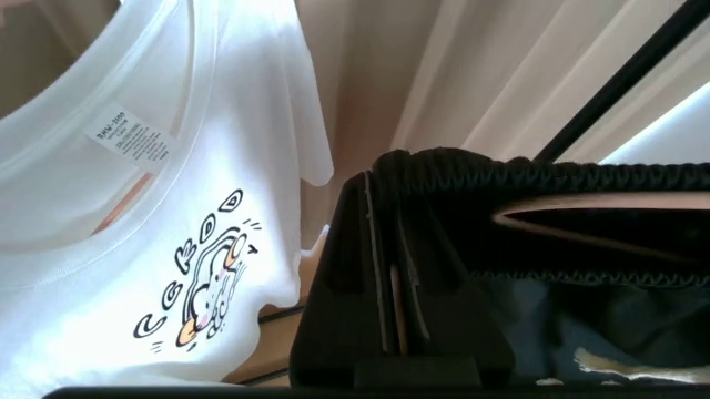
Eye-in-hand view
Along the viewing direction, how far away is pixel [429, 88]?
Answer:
66.0 centimetres
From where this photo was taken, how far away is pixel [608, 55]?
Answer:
68.0 centimetres
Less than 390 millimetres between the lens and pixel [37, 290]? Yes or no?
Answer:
yes
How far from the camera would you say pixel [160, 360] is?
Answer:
39.9 centimetres
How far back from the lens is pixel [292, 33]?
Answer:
33.9 centimetres
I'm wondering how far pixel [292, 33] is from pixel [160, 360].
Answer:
37.7 centimetres
